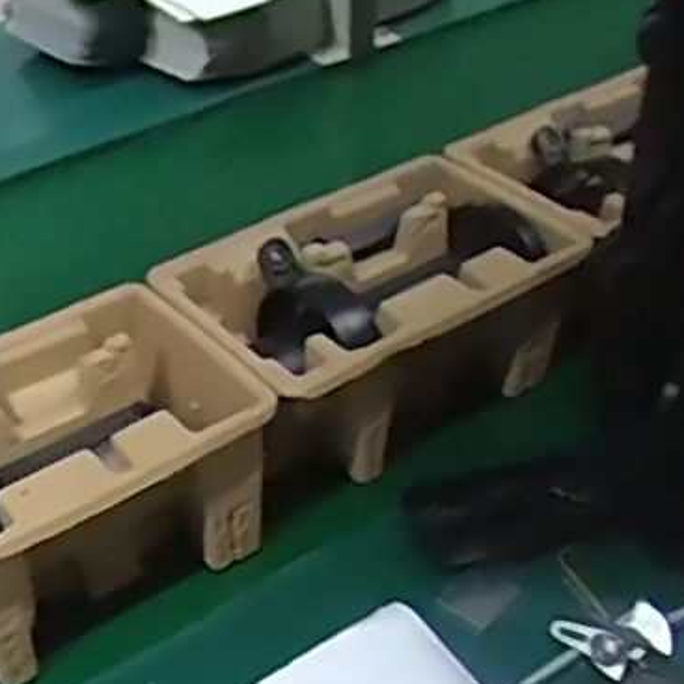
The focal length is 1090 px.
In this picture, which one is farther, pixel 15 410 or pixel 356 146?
pixel 356 146

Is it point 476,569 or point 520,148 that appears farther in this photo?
point 520,148

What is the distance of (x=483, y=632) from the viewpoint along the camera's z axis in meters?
0.544

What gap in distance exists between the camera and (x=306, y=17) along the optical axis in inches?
42.82

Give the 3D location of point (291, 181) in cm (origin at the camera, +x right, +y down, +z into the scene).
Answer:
(-5.3, -16.4, 113.8)

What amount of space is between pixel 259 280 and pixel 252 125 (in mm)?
493

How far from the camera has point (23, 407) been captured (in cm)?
57.6

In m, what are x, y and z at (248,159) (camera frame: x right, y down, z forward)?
(-0.096, -0.185, 1.125)

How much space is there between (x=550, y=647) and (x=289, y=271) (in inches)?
9.92

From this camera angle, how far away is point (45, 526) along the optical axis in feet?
1.546

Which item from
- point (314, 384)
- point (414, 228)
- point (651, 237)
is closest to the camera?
point (651, 237)

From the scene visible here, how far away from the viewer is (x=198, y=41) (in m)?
1.026

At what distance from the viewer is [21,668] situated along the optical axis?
51.7cm

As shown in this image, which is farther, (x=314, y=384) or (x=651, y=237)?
(x=314, y=384)

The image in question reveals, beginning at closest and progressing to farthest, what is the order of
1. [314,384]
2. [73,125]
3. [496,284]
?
[314,384] < [496,284] < [73,125]

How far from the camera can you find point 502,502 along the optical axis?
623mm

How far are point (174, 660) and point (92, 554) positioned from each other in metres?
0.072

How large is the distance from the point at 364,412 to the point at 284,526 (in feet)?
0.260

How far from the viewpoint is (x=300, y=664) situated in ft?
1.606

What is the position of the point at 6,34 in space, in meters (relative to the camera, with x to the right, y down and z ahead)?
(-0.337, -0.308, 1.104)

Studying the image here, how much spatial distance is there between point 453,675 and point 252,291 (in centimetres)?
25.7

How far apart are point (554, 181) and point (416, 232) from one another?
0.366ft

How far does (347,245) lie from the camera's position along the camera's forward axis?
2.174ft
